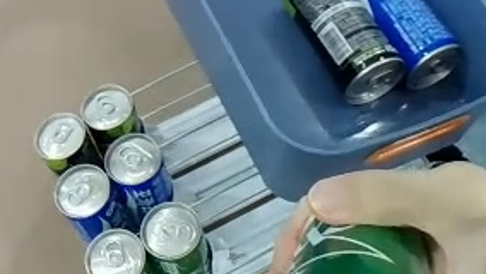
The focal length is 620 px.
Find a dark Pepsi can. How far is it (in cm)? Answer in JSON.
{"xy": [132, 163], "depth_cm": 53.7}
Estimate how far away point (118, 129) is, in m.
0.576
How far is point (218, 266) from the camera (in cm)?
64.1
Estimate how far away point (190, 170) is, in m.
0.685
